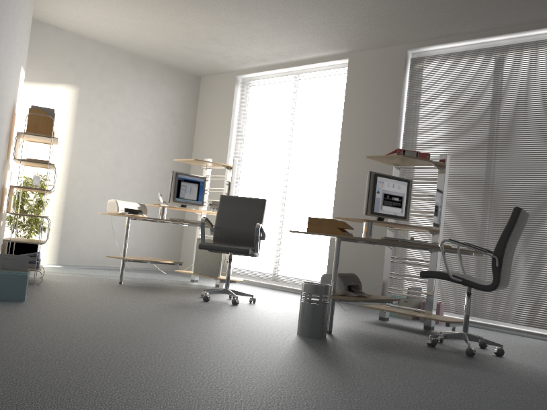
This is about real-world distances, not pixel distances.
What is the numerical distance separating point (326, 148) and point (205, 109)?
234 centimetres

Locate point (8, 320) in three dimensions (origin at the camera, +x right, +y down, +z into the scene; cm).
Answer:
(-159, 69, 359)

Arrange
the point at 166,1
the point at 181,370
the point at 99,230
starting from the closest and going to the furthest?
1. the point at 181,370
2. the point at 166,1
3. the point at 99,230

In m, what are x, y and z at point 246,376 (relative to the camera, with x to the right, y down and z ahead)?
(-0.13, 0.81, 2.81)

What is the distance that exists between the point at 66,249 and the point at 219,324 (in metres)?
4.13

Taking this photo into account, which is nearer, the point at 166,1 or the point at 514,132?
the point at 514,132

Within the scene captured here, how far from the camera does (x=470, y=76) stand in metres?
6.22

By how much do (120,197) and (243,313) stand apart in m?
3.86

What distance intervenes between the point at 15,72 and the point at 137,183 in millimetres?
3246

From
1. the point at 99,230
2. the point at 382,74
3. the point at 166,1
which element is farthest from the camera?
the point at 99,230

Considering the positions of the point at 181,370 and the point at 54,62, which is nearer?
the point at 181,370

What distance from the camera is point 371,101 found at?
22.8 feet

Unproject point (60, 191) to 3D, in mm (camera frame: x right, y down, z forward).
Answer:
(-2704, -175, 7610)

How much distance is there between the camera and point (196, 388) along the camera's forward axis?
249 cm

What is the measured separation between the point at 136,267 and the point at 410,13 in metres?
5.04

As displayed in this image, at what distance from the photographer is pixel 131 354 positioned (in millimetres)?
3009

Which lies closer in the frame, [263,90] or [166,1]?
[166,1]

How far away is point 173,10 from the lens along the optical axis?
21.3 ft

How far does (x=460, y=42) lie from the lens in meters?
6.32

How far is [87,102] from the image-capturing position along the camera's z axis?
25.7 feet

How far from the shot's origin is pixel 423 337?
15.6 ft

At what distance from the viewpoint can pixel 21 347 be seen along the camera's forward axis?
292 cm

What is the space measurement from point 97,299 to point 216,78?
15.9 ft
